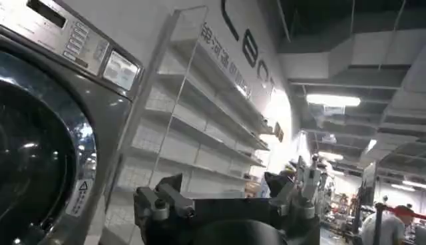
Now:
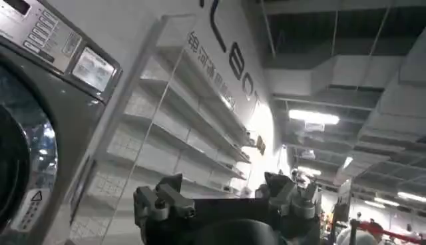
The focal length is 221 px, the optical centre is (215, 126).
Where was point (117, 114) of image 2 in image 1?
[139, 109]
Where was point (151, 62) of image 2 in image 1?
[167, 57]
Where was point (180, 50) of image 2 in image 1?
[194, 43]
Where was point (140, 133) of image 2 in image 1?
[161, 127]
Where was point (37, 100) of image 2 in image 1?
[77, 103]
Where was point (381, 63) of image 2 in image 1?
[407, 38]
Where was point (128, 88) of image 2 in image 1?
[147, 84]
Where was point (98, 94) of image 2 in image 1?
[125, 92]
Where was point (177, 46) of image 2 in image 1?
[191, 39]
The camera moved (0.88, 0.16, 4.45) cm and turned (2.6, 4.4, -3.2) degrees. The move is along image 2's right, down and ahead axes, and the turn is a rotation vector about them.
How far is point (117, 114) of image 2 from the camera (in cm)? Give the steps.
Same point in image 1: (139, 109)
Lens distortion: small
Corrected for the turn = (139, 109) rotated by (-2.6, -4.4, 3.2) degrees = (121, 114)
Shift in x = 121 - 117 = 4 px, too small to triangulate
Depth ≈ 180.3 cm
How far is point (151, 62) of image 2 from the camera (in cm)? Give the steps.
Same point in image 1: (167, 57)
Lens distortion: small
Corrected for the turn = (167, 57) rotated by (-2.6, -4.4, 3.2) degrees = (153, 64)
Shift in x = 153 - 151 = 2 px, too small to triangulate
Depth ≈ 192.6 cm
